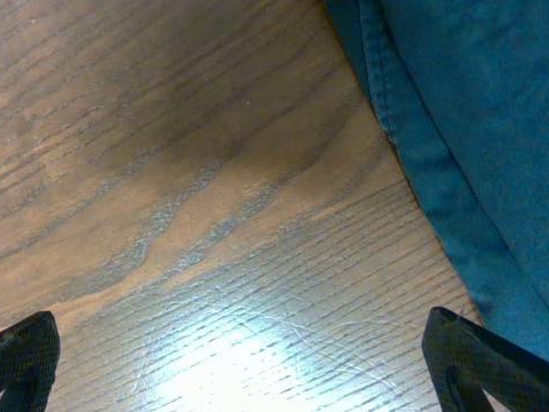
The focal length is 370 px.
> Estimate depth: the surface at 245,204. Answer in centimetres. Use a full sentence.
The surface at 245,204 sits 17.0cm from the camera.
> What is the distance between the camera and the surface at 518,282? Answer in centimetres. Use a full sentence.
In camera coordinates, the surface at 518,282 has a depth of 16.8cm.
> How far into the scene is the surface at 373,110, counting from the camera? Answer in centimetres. Use a full sentence.
The surface at 373,110 sits 16.6cm from the camera.
> What's the distance to the surface at 533,260 from the camera position? Answer in centimetres. Use a full sentence.
The camera is separated from the surface at 533,260 by 16.7cm.
> What depth would a depth sensor at the camera report for the surface at 221,22? Answer in centimetres. Use a full sentence.
In this image, the depth of the surface at 221,22 is roughly 16.5cm.
> Could you estimate how far the surface at 142,278 is from the camera? Answer in centimetres. Use a full sentence.
The surface at 142,278 is at a depth of 17.2cm.
> What depth does the camera see the surface at 270,180 at? Answer in centimetres. Use a full sentence.
From the viewpoint of this photo, the surface at 270,180 is 16.9cm away.
